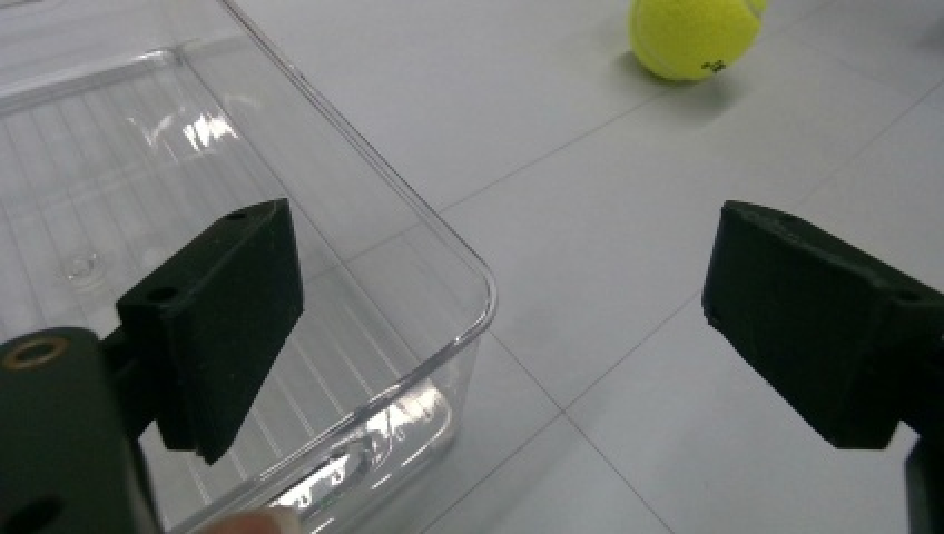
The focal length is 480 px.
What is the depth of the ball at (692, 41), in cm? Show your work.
Real size ≈ 5.9 cm
Edge pixels: (631, 41), (753, 41)
Apparent size = 753 - 631 = 122 px
Distance = focal length × real size / apparent size = 480 × 5.9 / 122 = 23.2 cm
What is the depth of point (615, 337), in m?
0.167
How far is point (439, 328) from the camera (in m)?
0.162
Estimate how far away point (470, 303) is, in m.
0.170
